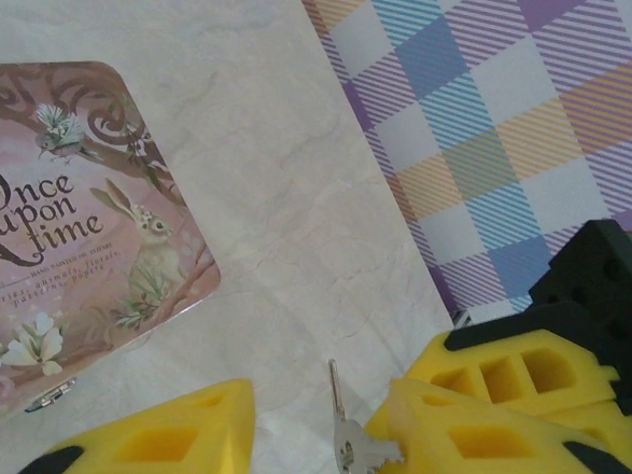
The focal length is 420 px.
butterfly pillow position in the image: not in the image
